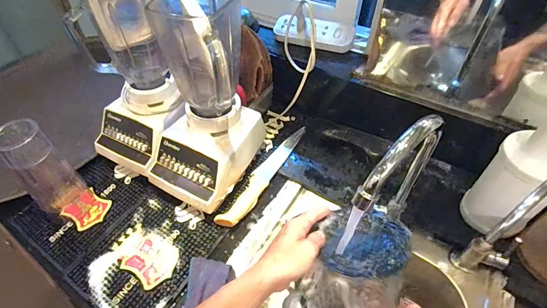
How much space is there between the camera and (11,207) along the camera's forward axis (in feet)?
2.069

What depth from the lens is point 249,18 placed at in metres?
0.767

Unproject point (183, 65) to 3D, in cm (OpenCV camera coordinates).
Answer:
(-14.1, -13.8, 48.8)

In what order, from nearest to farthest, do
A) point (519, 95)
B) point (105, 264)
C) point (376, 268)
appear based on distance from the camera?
point (376, 268) → point (105, 264) → point (519, 95)

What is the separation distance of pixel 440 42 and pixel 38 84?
1.291m

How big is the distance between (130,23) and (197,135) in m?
0.224

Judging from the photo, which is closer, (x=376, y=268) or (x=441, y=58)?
(x=376, y=268)

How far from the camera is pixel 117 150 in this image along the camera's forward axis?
682 mm

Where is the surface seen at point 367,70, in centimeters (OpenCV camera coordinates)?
(18.3, -16.6, 66.7)

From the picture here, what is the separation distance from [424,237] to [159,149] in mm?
527

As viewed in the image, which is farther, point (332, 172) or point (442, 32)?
point (442, 32)

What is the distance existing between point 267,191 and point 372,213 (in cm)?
22.8

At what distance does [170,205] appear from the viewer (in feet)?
2.072

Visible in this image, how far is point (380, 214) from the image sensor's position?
0.499m

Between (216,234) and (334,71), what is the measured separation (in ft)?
1.442

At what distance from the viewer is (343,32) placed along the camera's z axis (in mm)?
715

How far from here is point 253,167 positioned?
2.312ft

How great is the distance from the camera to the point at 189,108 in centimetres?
58.8

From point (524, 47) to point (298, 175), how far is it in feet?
2.255

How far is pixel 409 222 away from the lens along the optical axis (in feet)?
2.113

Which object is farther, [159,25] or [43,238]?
[43,238]

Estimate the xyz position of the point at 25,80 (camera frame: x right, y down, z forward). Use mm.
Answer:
(-869, -257, 1040)

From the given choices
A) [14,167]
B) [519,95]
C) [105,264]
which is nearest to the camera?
[14,167]
